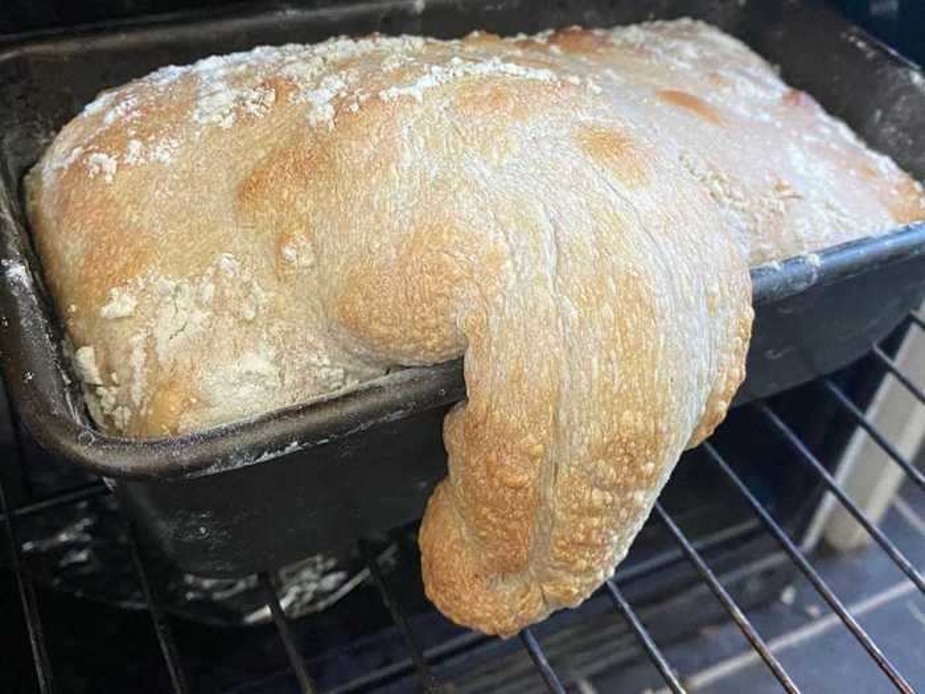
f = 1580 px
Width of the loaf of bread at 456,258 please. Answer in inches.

5.5 inches

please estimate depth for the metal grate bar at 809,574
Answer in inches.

17.0 inches

